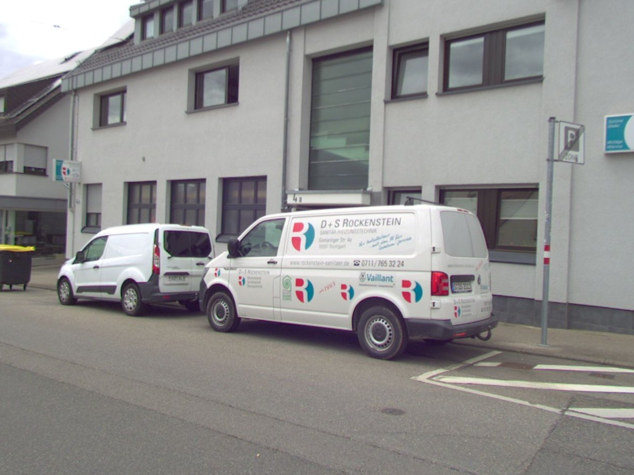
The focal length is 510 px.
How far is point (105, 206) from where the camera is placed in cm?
1780

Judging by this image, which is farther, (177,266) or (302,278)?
(177,266)

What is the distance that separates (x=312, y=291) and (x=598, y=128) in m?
5.58

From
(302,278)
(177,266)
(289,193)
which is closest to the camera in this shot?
(302,278)

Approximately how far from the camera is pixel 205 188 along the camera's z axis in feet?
47.9

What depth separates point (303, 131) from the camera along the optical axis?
12.6 meters

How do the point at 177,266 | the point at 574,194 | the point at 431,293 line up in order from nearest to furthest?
the point at 431,293
the point at 574,194
the point at 177,266

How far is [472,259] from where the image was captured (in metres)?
6.67

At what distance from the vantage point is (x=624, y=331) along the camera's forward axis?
28.5 ft

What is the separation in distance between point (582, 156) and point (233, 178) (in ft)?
28.8

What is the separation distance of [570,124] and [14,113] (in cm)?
2538

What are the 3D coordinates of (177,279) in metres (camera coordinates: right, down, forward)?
(-2.75, 0.81, 9.93)

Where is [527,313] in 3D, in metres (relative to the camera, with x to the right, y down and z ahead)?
(3.77, 1.32, 9.48)

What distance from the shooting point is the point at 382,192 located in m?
11.2

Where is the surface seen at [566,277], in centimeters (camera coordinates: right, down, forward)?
(429, 67, 912)

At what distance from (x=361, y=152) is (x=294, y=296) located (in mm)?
5579

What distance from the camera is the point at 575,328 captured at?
9027 mm

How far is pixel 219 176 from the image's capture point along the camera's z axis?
14297 mm

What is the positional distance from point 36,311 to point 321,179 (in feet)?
23.1

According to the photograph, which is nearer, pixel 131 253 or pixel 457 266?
pixel 457 266

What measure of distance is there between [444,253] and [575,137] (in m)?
3.20

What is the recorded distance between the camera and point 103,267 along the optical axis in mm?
10471

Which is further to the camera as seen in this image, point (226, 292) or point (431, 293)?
point (226, 292)
